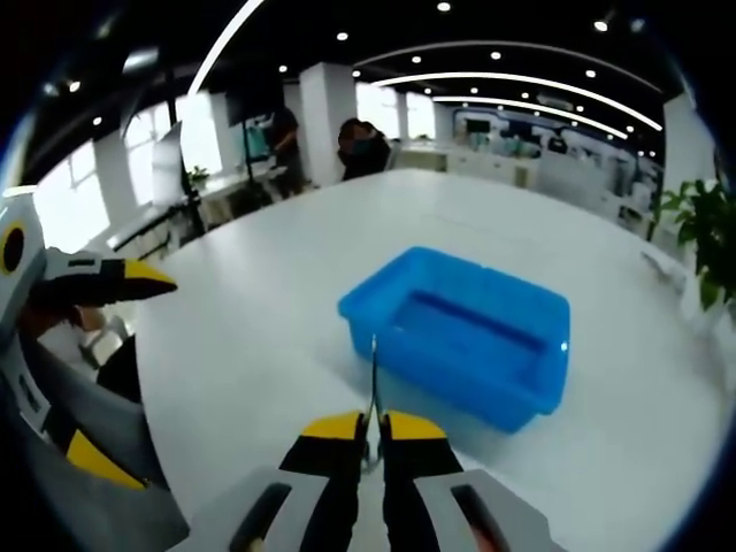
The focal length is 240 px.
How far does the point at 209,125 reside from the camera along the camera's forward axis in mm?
2564

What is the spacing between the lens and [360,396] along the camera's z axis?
17.7 centimetres

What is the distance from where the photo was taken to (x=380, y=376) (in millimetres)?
191

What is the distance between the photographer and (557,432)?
0.125m

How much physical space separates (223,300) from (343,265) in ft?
0.582

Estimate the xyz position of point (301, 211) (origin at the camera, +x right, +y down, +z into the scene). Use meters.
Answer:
(-0.180, -0.211, 0.589)

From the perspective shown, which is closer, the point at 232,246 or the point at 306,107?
the point at 232,246

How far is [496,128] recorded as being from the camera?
350.9 cm

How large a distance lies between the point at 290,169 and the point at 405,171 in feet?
5.317

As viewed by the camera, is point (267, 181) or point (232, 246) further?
point (267, 181)

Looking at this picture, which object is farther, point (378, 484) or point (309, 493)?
point (378, 484)

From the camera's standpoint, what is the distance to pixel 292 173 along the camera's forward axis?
6.962 feet

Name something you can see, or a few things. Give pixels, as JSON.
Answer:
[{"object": "tweezers", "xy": [374, 373]}]

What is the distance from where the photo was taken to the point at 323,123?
2.997 m

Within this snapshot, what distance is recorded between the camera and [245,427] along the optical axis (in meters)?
0.152

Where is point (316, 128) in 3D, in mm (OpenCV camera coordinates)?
(-859, -2571, 3122)

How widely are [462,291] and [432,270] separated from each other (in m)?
0.038

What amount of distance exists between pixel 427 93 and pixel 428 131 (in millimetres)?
1023
